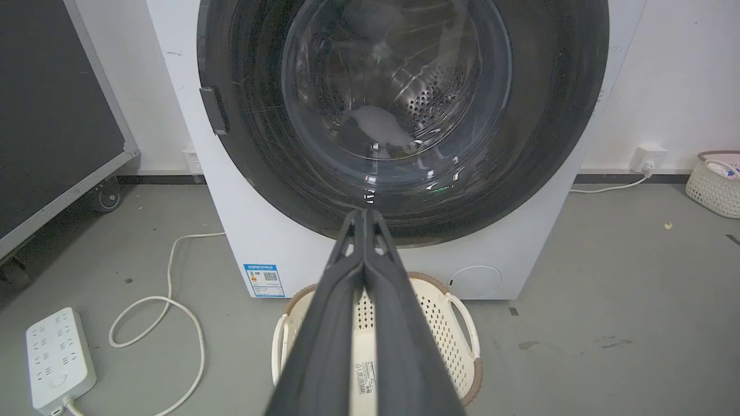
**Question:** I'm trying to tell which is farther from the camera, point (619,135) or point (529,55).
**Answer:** point (619,135)

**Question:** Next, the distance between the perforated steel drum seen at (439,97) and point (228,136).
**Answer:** 12.4 in

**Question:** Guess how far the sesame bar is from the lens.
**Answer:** not in frame

